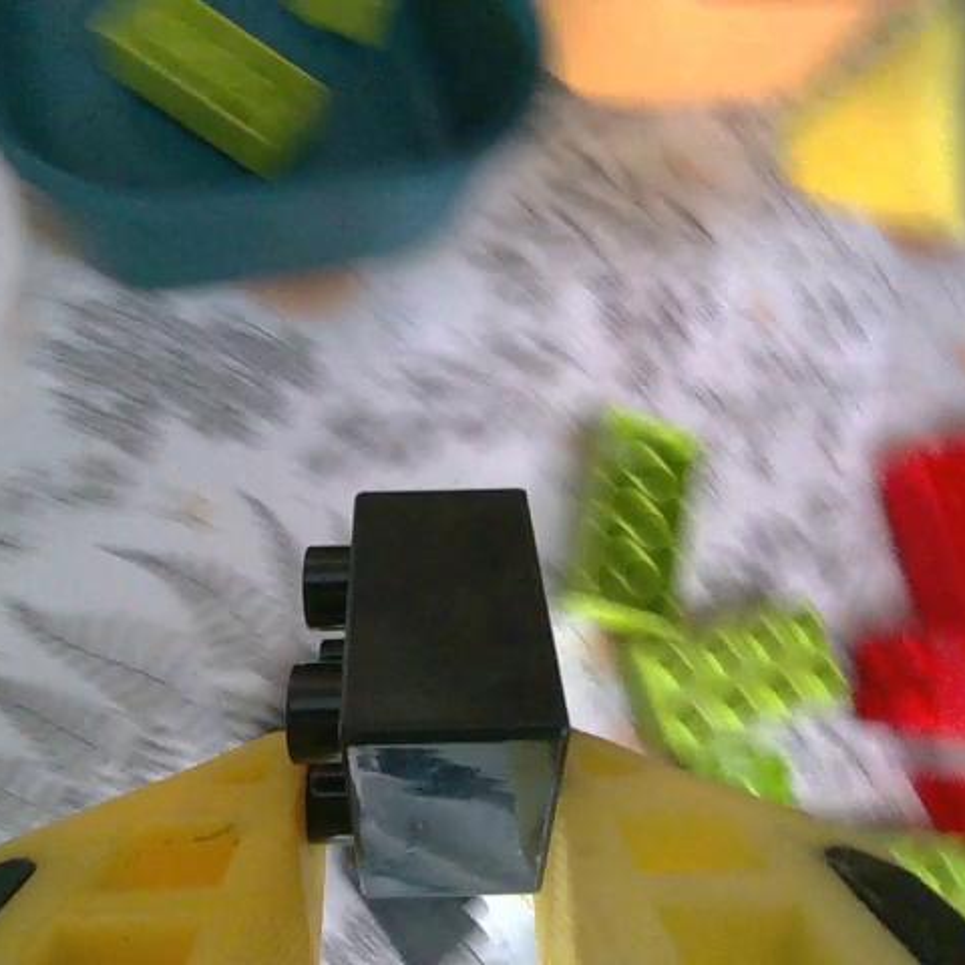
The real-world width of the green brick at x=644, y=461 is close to 31 mm.
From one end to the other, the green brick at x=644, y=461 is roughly 68 mm.
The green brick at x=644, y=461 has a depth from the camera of 248 mm.
